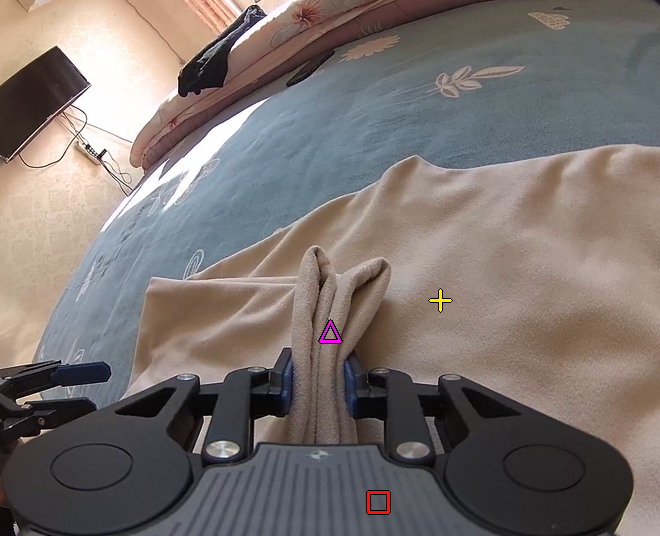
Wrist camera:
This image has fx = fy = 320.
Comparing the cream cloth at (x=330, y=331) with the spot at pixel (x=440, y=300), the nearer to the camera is the cream cloth at (x=330, y=331).
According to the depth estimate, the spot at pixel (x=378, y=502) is 4.2 centimeters from the camera.
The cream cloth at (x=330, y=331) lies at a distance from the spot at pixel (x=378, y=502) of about 8.9 centimeters.
